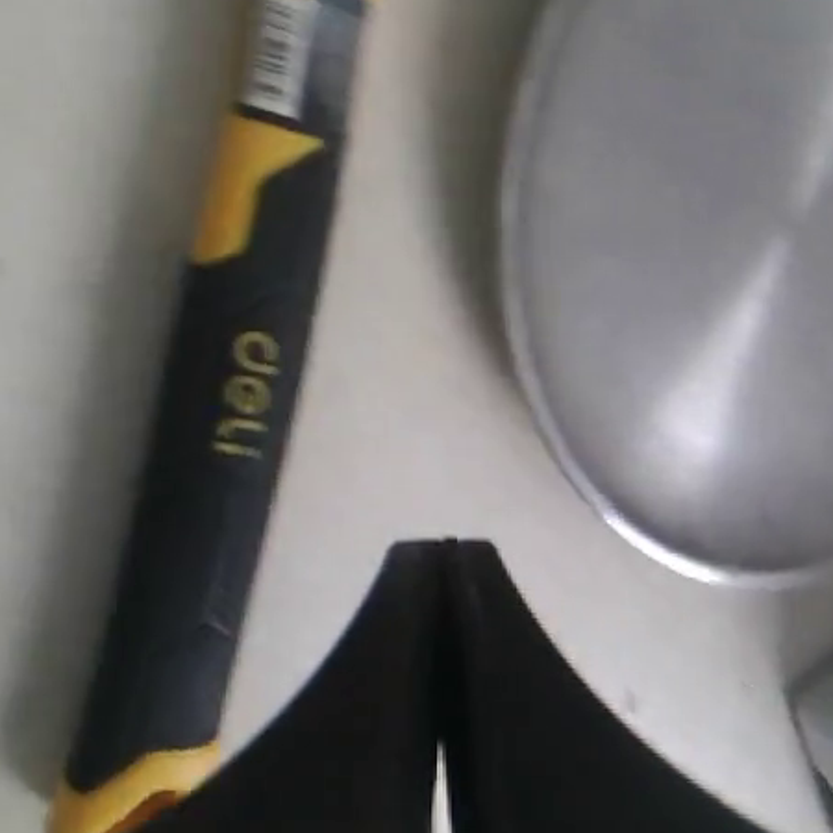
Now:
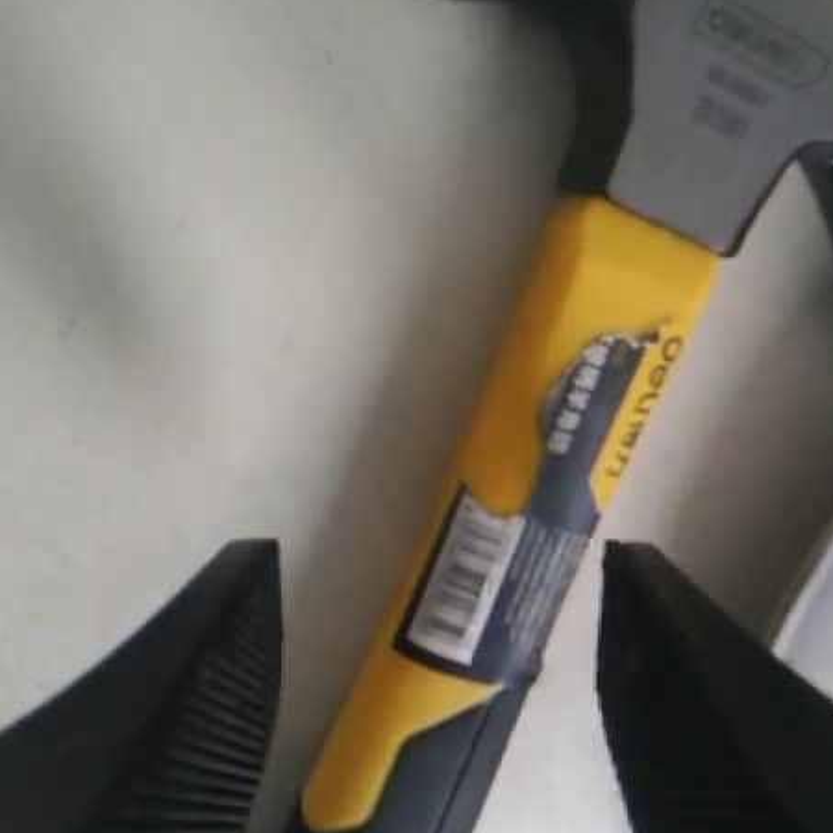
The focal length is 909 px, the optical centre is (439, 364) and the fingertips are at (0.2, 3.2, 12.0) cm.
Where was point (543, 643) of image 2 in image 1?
[344, 111]
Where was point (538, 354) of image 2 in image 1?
out of view
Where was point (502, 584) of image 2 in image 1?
[303, 54]
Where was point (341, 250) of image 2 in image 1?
out of view
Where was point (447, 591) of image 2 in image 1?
[260, 59]
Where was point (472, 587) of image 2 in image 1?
[279, 54]
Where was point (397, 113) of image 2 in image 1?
out of view
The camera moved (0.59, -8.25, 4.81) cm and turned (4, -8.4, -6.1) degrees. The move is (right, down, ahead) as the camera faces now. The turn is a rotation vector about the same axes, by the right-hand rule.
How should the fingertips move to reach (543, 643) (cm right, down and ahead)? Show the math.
In image 1: (344, 111)
Lens distortion: small
With the camera's turn undone = (344, 111) rotated by (-4, 8.4, 6.1) degrees = (501, 177)
Shift in y = 177 − 643 = -466 px
Pixels from centre = 177 − 364 = -187 px
Depth = (focal length × move down − pixels from centre × move ahead) / shift = (909 × (-8.25) − (-187) × 4.81) / (-466) = (-7499.25 − (-899.47)) / (-466) = -6599.78 / (-466) = 14.2 cm
Right of the camera = (x − centre x) × depth / focal length = (543 − 439) × 14.2 / 909 = 1.6 cm
Down from the camera = (y − centre y) × depth / focal length = (643 − 364) × 14.2 / 909 = 4.4 cm
From the fingertips = (right, down, depth) − fingertips = (1.6, 4.4, 14.2) − (0.2, 3.2, 12.0) = (1.4, 1.2, 2.2) cm
Between the fingers? no
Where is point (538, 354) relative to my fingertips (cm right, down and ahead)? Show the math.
In image 1: out of view, so can't triangulate
Estimated depth ≈ 13.0 cm
Right of the camera = (x − centre x) × depth / focal length = (538 − 439) × 13.0 / 909 = 1.4 cm
Down from the camera = (y − centre y) × depth / focal length = (354 − 364) × 13.0 / 909 = -0.1 cm
From the fingertips = (right, down, depth) − fingertips = (1.4, -0.1, 13.0) − (0.2, 3.2, 12.0) = (1.2, -3.3, 1.0) cm
Between the fingers? no
